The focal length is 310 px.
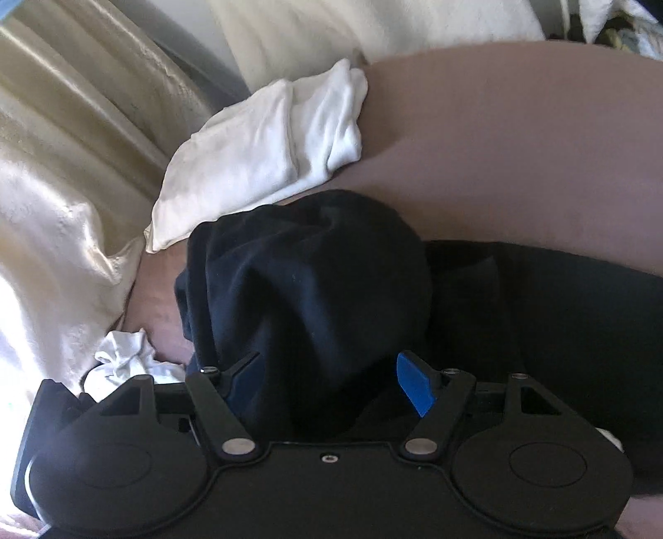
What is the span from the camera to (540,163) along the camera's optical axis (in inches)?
10.26

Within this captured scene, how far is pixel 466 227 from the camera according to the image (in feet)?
0.930

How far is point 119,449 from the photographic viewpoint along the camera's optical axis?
0.048 metres

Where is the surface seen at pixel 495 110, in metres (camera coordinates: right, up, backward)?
(0.207, 0.232, -0.313)

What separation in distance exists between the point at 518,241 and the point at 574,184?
0.098m

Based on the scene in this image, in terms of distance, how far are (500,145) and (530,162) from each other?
0.043 meters

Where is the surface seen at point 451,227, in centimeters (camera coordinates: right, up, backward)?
(11.6, 6.3, -29.1)

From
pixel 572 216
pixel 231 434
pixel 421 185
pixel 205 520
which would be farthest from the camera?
pixel 421 185

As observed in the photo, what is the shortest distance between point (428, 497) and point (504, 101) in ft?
1.459

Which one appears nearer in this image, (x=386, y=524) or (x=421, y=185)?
(x=386, y=524)

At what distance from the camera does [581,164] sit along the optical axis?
0.234 meters

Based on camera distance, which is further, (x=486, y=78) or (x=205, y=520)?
(x=486, y=78)

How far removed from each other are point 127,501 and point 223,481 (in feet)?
0.063

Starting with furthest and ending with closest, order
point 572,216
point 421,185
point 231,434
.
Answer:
point 421,185 → point 572,216 → point 231,434

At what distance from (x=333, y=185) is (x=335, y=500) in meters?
0.382

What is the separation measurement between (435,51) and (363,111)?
0.203 m

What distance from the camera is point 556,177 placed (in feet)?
0.810

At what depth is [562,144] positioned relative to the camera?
0.829 feet

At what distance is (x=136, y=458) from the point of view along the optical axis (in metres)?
0.047

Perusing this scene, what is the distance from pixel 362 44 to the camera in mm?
548

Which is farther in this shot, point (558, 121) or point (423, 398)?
point (558, 121)

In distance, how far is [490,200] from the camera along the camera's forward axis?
27.9 cm

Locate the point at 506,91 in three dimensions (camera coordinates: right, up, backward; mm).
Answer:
(236, 273, -314)
